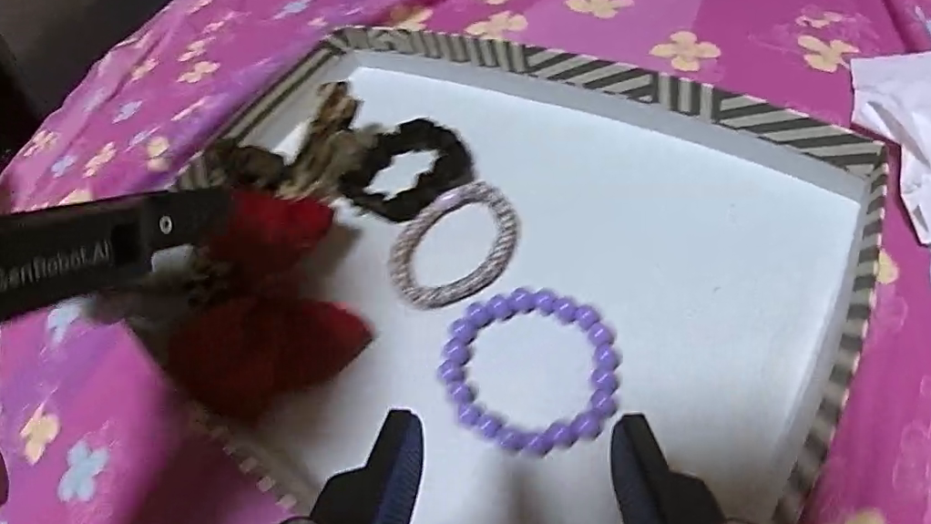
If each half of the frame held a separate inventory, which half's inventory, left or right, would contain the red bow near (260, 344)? left
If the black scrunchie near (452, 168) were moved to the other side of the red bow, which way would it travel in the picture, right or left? left
